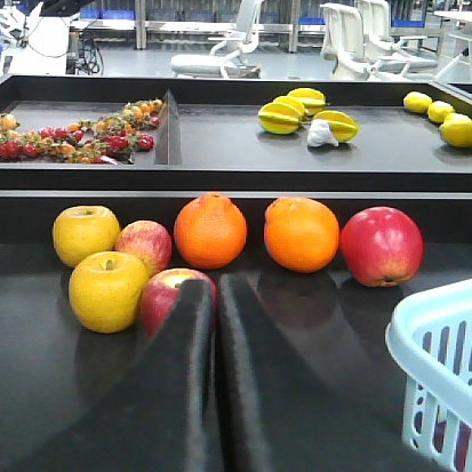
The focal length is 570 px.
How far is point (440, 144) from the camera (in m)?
1.25
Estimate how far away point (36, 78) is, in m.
1.45
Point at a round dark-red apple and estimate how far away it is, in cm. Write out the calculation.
Position in the image: (381, 240)
Endpoints: (340, 246), (423, 246)
Size in pixels = 423 − 340 = 83 px
True size ≈ 9.3 cm
Depth = focal length × true size / size in pixels = 570 × 9.3 / 83 = 63.9 cm
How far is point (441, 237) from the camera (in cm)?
80.5
